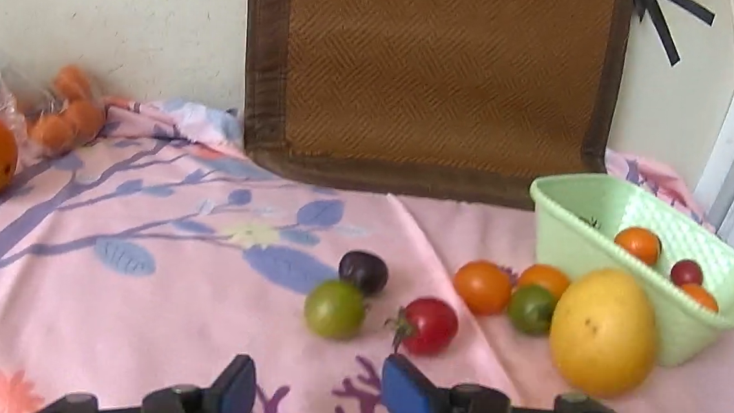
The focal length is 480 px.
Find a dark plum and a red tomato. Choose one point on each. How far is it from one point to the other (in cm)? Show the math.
Dark plum: at (363, 272), depth ≈ 24.5 cm
Red tomato: at (426, 325), depth ≈ 21.2 cm
Difference in the image plane ≈ 3.4 cm
Depth difference = 24.5 − 21.2 = 3.3 cm
Distance = √(difference in the image plane² + depth difference²) = √(3.4² + 3.3²) = 4.7 cm
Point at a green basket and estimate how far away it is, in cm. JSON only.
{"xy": [702, 327], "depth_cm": 20.4}
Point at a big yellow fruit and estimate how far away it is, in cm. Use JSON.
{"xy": [603, 331], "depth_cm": 18.8}
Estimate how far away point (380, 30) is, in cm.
39.0
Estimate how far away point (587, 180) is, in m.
0.353
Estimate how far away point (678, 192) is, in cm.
49.5
